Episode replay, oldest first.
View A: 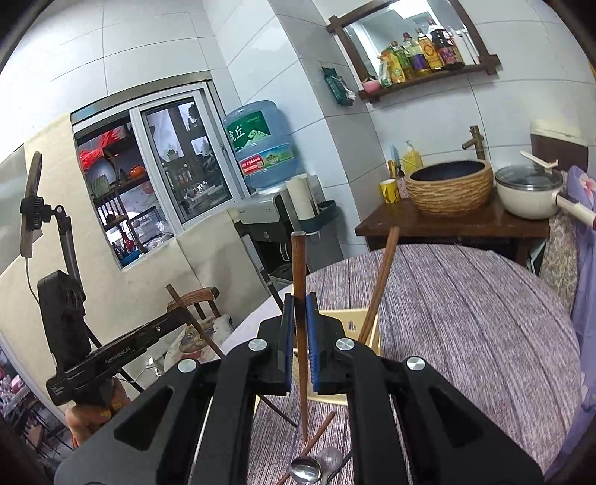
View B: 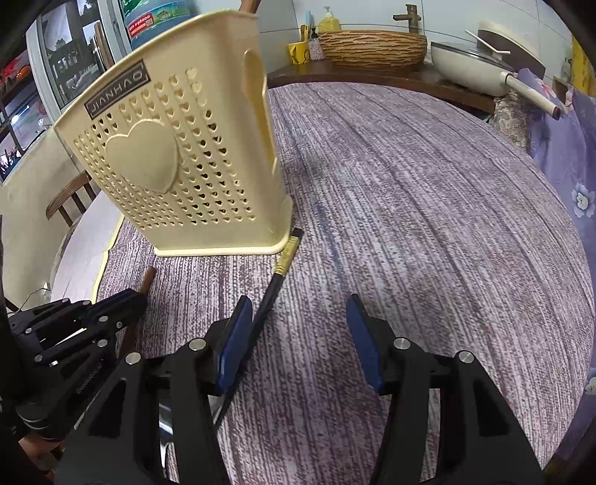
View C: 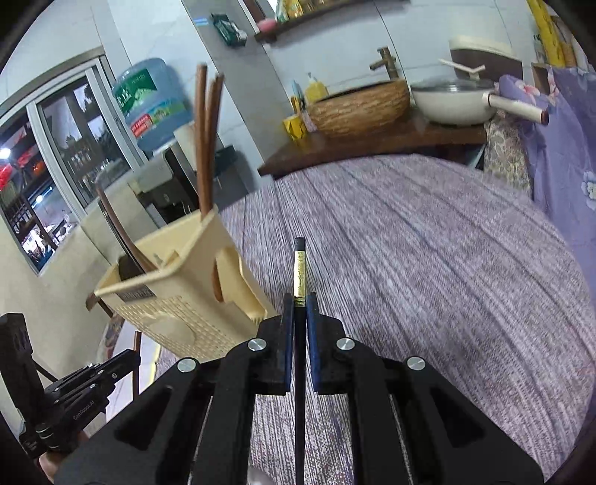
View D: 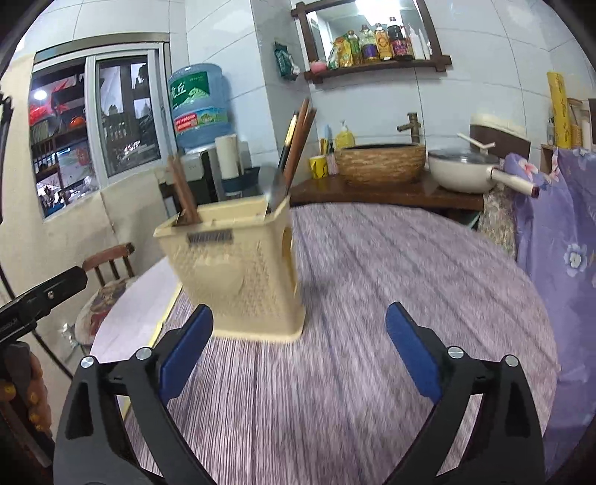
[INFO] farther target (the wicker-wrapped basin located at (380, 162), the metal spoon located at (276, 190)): The wicker-wrapped basin.
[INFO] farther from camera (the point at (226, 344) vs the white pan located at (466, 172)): The white pan located at (466, 172).
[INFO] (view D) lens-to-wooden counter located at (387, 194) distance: 70.5 cm.
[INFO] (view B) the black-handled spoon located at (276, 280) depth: 14.8 cm.
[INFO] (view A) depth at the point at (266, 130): 86.7 cm.
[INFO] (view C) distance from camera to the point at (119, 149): 77.5 cm.
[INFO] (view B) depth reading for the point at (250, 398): 10.6 cm.
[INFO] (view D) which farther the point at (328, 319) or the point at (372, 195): The point at (372, 195).
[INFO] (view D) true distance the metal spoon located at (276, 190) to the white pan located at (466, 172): 63.6 cm.
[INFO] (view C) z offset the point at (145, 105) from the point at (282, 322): 50.6 cm.
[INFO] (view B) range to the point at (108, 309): 11.2 cm.
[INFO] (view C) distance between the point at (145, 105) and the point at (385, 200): 86.8 cm.
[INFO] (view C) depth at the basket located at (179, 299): 11.9 cm.
